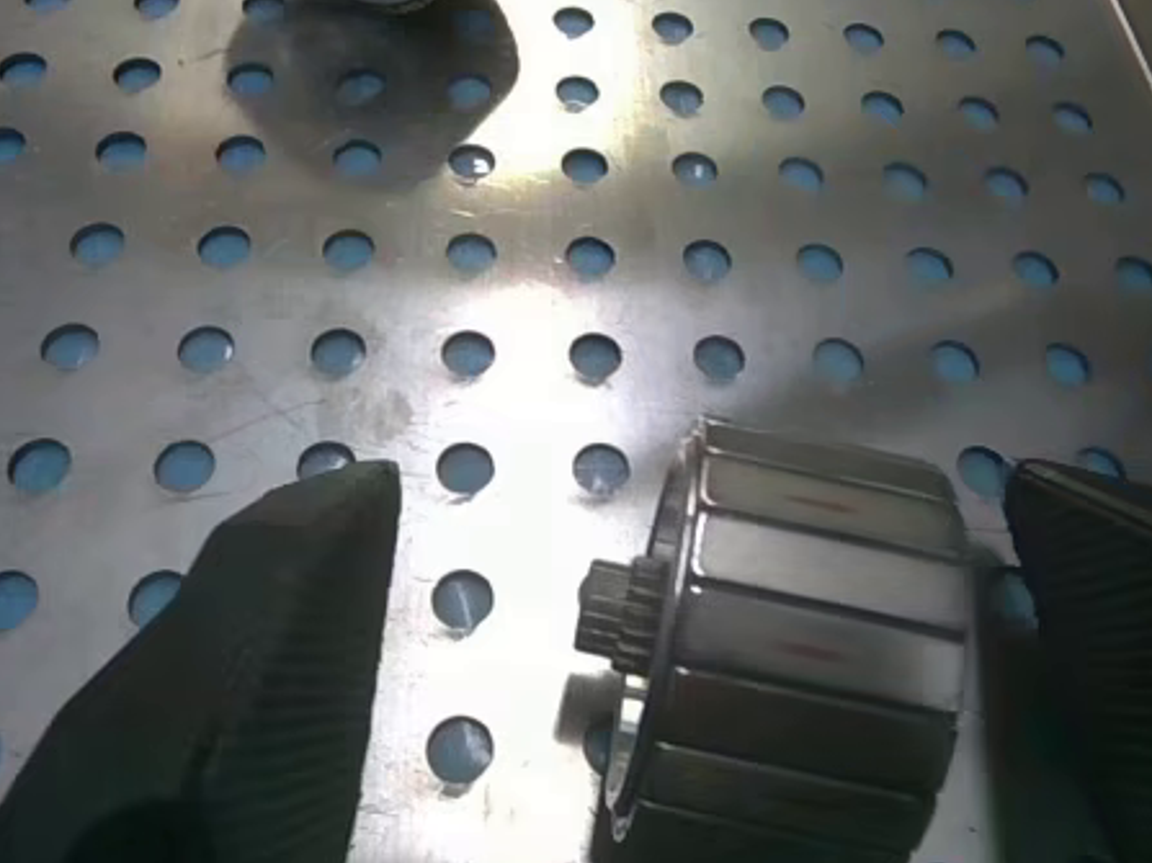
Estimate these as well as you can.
Question: How broad is the metal roller at (784, 632)? Give it in cm. Reply in plain English.
Answer: Edge to edge, the metal roller at (784, 632) spans 3 centimetres.

Question: What depth does the camera see the metal roller at (784, 632) at? Give it in cm. Reply in plain English.
Answer: From the viewpoint of this photo, the metal roller at (784, 632) is 8 centimetres away.

